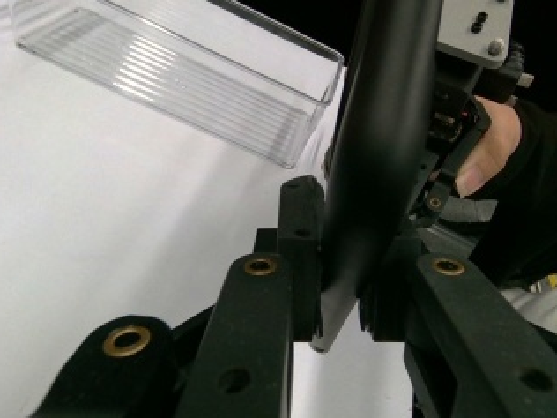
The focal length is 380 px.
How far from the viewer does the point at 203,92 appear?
14.34 inches

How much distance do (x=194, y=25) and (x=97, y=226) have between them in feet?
0.982

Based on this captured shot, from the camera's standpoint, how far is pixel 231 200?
295 millimetres

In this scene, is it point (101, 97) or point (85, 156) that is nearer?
point (85, 156)

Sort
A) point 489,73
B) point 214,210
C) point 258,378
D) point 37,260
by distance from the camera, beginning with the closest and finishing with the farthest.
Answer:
1. point 258,378
2. point 489,73
3. point 37,260
4. point 214,210

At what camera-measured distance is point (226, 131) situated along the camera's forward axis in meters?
0.340

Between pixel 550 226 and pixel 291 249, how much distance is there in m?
0.495

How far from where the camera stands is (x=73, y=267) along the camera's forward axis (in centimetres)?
22.4

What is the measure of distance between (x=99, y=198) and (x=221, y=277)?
0.095 m

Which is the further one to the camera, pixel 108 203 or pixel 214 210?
pixel 214 210

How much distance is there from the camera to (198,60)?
396 mm

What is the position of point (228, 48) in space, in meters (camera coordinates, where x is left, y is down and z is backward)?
(0.056, -0.181, -0.435)

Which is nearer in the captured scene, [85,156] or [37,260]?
[37,260]

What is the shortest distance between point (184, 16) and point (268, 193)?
270 millimetres

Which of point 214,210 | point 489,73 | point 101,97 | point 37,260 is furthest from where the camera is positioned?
point 101,97

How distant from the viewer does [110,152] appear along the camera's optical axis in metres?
0.286

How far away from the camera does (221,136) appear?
0.335 meters

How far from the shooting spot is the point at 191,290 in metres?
0.238

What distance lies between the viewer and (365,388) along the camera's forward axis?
0.231 m

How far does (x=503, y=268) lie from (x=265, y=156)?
1.286 ft

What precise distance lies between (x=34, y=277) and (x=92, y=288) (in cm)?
2.9

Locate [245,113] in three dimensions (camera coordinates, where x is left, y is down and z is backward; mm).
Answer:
(30, -90, -364)

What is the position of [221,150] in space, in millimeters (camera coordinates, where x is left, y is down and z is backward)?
(47, -49, -326)
